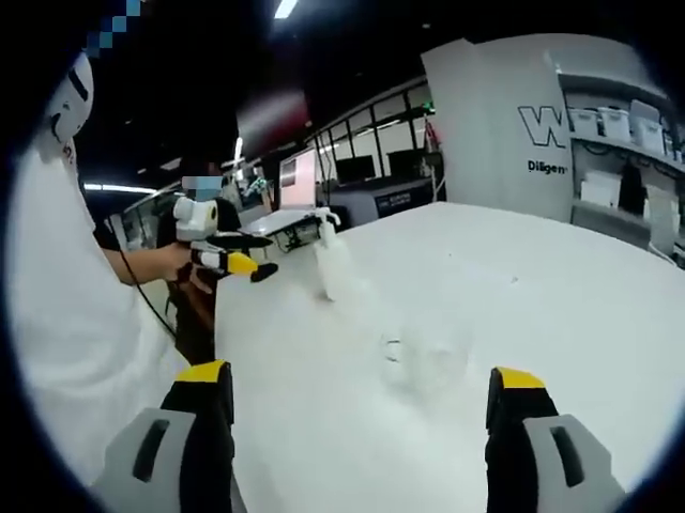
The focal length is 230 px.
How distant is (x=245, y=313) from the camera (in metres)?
0.487

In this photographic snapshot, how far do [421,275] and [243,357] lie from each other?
1.367ft

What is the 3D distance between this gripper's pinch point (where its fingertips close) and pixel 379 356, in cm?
20.6

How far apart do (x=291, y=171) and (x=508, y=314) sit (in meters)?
0.943

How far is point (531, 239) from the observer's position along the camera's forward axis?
1.864ft

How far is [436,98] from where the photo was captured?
2.175 m

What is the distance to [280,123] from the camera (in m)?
0.664

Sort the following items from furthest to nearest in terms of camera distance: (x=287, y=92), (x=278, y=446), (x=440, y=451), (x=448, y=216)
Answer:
1. (x=448, y=216)
2. (x=287, y=92)
3. (x=278, y=446)
4. (x=440, y=451)

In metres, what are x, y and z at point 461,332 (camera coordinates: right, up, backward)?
(0.172, -0.107, -0.320)

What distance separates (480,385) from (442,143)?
2977 mm

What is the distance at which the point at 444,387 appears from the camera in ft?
0.788

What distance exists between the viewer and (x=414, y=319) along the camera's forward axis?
380 millimetres

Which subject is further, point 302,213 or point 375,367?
point 302,213

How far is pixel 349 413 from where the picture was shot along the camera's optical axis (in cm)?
23.4

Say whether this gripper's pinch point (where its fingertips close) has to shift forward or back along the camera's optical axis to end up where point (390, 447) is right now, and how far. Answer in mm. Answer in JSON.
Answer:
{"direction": "forward", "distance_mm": 55}

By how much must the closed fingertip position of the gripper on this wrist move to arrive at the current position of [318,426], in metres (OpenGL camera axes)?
(-0.053, -0.138, -0.091)

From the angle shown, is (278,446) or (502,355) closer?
(278,446)

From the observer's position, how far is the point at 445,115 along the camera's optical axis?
221.9cm

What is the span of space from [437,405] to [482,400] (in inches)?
2.25

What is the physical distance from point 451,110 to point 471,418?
120.20 inches

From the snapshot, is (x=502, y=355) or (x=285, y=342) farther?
(x=285, y=342)

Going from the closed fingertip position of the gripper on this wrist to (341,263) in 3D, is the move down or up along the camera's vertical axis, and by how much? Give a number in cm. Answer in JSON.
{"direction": "up", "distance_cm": 6.0}

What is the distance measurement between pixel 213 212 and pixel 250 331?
0.248 m

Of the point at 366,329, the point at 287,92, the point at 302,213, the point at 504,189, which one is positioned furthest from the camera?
the point at 504,189

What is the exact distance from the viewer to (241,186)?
453.7 cm

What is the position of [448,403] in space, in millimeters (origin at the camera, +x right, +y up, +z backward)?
(114, -165, -217)

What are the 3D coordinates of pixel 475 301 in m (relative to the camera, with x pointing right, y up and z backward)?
(0.231, -0.069, -0.380)
